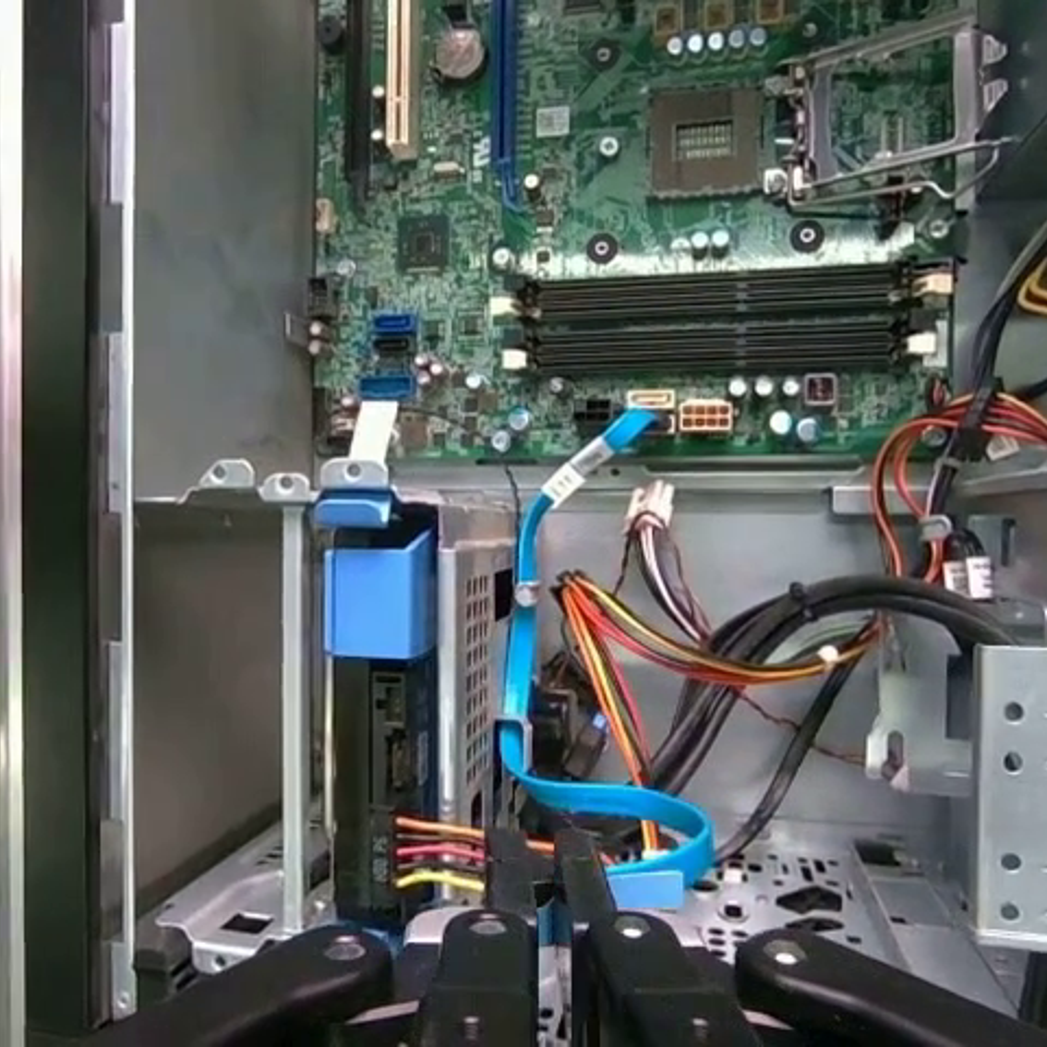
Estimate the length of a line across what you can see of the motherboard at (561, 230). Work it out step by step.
Physical size: about 24.5 cm
Opposite edges: (317, 230), (958, 230)
Size in the image = 958 - 317 = 641 px
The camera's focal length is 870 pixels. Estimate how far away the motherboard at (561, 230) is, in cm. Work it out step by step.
Distance = focal length * physical size / size in the image = 870 * 24.5 / 641 = 33.3 cm
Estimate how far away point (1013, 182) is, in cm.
29.5
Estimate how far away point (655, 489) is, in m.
0.330
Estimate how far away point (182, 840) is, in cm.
26.6
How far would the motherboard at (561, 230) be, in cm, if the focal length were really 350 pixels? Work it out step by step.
Distance = focal length * physical size / size in the image = 350 * 24.5 / 641 = 13.4 cm
